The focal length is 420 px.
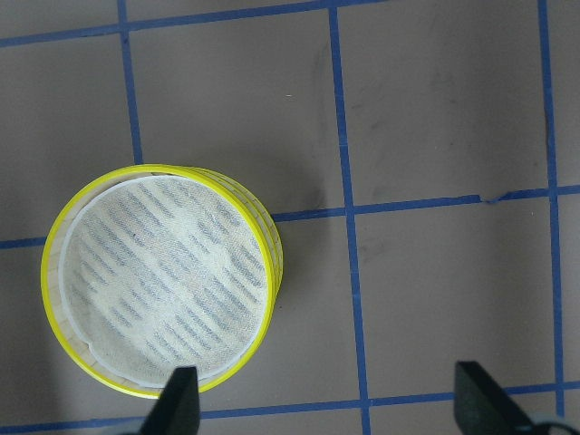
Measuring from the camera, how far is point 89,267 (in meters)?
0.422

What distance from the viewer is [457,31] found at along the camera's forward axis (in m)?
0.474

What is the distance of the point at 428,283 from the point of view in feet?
1.640

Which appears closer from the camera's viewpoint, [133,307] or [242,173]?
[133,307]

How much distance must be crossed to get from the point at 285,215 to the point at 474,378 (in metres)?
0.376

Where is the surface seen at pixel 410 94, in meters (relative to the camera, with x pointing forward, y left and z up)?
(0.481, -0.133, 0.138)

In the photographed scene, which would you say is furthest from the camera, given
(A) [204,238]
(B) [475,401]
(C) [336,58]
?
(C) [336,58]

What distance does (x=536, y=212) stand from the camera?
0.489 metres

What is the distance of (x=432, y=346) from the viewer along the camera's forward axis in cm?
50.6

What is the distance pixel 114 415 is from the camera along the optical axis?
52.7 cm

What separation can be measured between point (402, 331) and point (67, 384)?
0.424 metres

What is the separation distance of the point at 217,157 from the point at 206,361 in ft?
0.746

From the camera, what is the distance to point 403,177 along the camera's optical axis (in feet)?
1.606

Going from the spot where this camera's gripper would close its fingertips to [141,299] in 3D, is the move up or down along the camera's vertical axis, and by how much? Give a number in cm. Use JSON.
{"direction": "down", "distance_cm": 2.5}

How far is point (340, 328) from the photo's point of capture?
1.665 ft

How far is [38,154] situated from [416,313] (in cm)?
49.2

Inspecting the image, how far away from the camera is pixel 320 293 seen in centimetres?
50.4

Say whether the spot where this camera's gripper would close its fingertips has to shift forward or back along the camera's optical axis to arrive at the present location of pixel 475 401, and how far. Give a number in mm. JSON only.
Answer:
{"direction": "back", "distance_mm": 31}

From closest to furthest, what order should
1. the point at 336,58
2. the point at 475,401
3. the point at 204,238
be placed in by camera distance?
the point at 475,401 < the point at 204,238 < the point at 336,58

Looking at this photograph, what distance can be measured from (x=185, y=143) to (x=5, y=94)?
0.223 m

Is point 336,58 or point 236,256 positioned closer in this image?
point 236,256

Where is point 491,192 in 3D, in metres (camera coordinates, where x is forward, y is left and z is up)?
(0.488, -0.229, 0.026)

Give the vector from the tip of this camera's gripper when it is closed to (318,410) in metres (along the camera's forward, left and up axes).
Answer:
(0.358, -0.018, -0.181)

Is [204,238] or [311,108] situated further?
[311,108]

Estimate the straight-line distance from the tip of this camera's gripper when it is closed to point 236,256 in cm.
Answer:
26.5

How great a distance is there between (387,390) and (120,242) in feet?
1.166

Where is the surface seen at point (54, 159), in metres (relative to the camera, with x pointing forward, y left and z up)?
(0.501, 0.288, 0.067)
